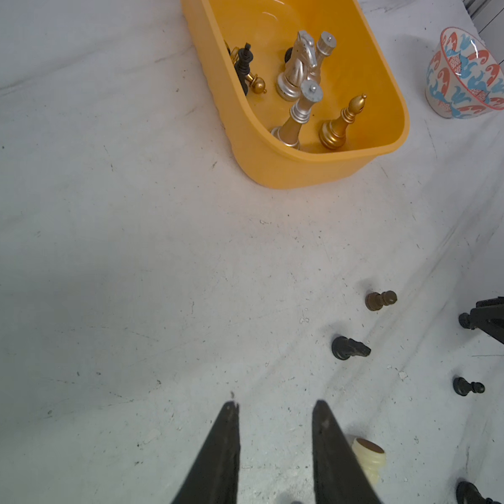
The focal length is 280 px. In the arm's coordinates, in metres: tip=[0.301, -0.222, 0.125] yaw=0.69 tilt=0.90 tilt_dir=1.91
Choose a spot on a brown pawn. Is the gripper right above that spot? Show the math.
Brown pawn: pixel (377, 300)
Going straight down, the gripper lands at: (206, 390)
Error right in the image ~ 0.141 m
Error up in the image ~ 0.064 m
Image right, in the arm's axes = (cos(yaw), sin(yaw)) = (cos(0.69), sin(0.69)) = (0.771, 0.637)
Image up, in the arm's axes = (-sin(yaw), cos(yaw)) = (-0.637, 0.771)
Move = error right * image right + error up * image up = 0.141 * (0.771, 0.637) + 0.064 * (-0.637, 0.771) = (0.068, 0.139) m
New position = tip + move = (0.301, -0.222) + (0.068, 0.139) = (0.369, -0.083) m
Length of the move = sqrt(0.068**2 + 0.139**2) = 0.155 m
Lined up (within 0.02 m)? 0.155 >= 0.02, so no
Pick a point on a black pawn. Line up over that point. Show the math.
Black pawn: pixel (461, 385)
Going straight down, the gripper lands at: (206, 390)
Error right in the image ~ 0.235 m
Error up in the image ~ -0.003 m
Image right, in the arm's axes = (cos(yaw), sin(yaw)) = (cos(0.69), sin(0.69)) = (0.771, 0.637)
Image up, in the arm's axes = (-sin(yaw), cos(yaw)) = (-0.637, 0.771)
Move = error right * image right + error up * image up = 0.235 * (0.771, 0.637) + (-0.003) * (-0.637, 0.771) = (0.183, 0.147) m
New position = tip + move = (0.301, -0.222) + (0.183, 0.147) = (0.484, -0.075) m
Length of the move = sqrt(0.183**2 + 0.147**2) = 0.235 m
Lined up already (within 0.02 m)? 0.235 >= 0.02, so no
